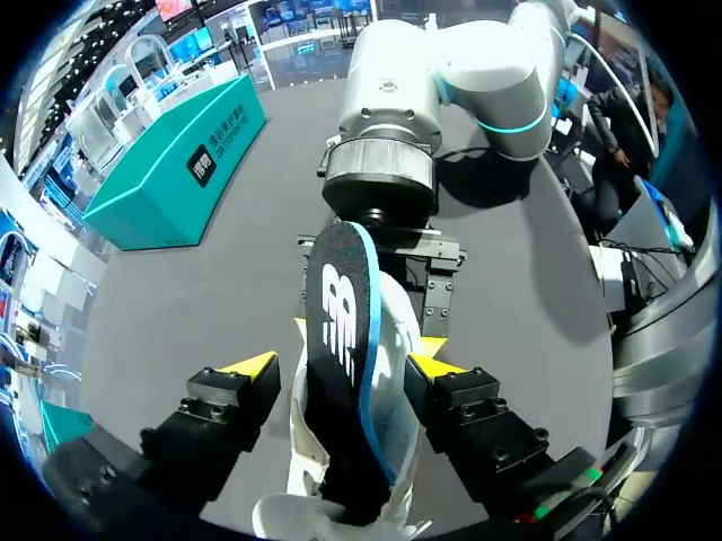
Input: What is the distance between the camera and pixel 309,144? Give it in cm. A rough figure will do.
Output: 39
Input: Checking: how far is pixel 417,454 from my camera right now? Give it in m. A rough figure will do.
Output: 0.16
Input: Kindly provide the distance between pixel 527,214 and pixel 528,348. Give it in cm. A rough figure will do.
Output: 19
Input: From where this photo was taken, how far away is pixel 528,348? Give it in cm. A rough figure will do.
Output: 20
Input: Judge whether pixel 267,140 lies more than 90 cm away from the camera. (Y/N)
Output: N
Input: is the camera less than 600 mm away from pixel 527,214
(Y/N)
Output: Y
